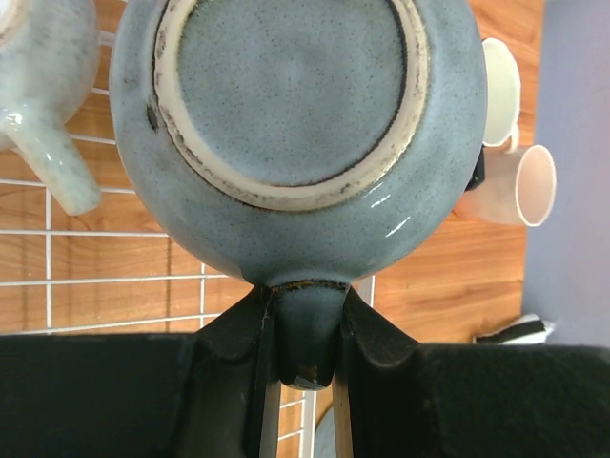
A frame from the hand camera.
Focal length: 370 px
Estimate the distance from the camera to pixel (310, 197).
a) 3 centimeters b) 32 centimeters c) 15 centimeters d) 7 centimeters

d

Estimate the distance that separates pixel (310, 197) and pixel (176, 203). Round it.

3 centimeters

Between pixel (193, 295) and pixel (79, 143), which is at greater depth?
a) pixel (193, 295) b) pixel (79, 143)

a

Which lies at a shorter distance from the camera: pixel (231, 148) or pixel (479, 365)?
a) pixel (231, 148) b) pixel (479, 365)

b

Is pixel (176, 203) more distant from the camera than 4 centimeters?
a) No b) Yes

b

